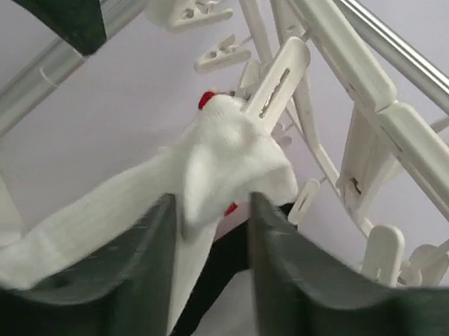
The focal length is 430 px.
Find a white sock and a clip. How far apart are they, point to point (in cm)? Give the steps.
White sock: at (226, 159), depth ≈ 15.3 cm
Clip: at (273, 84), depth ≈ 16.7 cm
Gap across the image ≈ 3.4 cm
Depth gap = 16.7 - 15.3 = 1.4 cm
Total distance = √(gap across the image² + depth gap²) = √(3.4² + 1.4²) = 3.7 cm
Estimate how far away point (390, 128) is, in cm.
15.7
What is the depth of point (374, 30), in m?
0.326
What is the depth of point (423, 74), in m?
0.311
